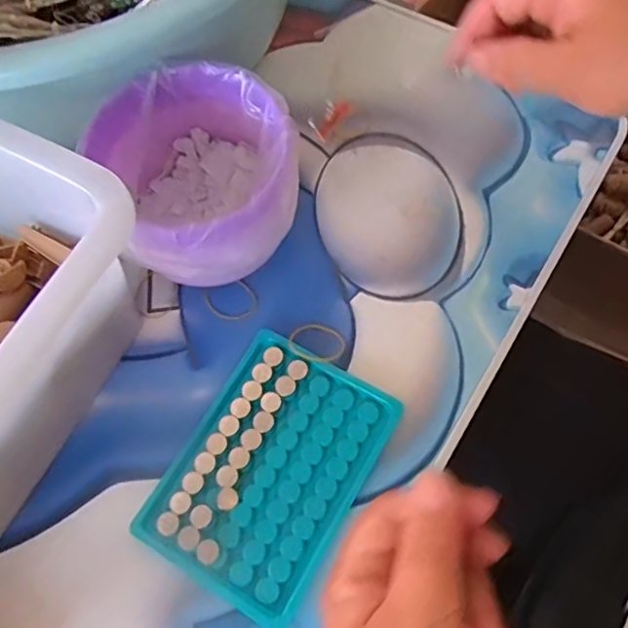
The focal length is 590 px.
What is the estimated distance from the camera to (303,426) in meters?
0.326

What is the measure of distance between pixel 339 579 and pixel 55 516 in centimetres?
17.8

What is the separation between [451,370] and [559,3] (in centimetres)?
19.0

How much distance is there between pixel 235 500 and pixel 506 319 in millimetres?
187

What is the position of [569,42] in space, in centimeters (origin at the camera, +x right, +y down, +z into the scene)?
(11.7, -12.4, 26.9)

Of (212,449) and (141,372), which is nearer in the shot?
(212,449)

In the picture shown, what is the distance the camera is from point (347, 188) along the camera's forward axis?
0.391 metres

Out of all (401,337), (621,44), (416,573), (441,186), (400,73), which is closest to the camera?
(416,573)

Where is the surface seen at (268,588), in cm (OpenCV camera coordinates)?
(-2.3, 13.7, 29.3)

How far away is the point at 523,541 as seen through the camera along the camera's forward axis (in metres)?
0.328

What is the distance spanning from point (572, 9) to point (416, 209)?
14.6 cm

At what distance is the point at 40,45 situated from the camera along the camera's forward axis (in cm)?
29.0

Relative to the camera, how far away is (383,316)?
13.93 inches

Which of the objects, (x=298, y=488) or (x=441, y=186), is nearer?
(x=298, y=488)

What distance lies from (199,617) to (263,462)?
0.081 m

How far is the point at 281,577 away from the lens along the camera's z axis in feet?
0.969

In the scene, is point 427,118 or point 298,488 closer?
point 298,488

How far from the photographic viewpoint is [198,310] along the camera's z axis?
365mm

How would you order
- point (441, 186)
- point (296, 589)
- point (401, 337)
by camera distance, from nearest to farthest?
point (296, 589) < point (401, 337) < point (441, 186)

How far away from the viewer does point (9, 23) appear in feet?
0.915

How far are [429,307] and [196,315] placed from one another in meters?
0.143

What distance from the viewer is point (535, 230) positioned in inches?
14.37

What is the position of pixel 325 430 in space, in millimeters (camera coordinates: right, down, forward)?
(6, 64, 325)
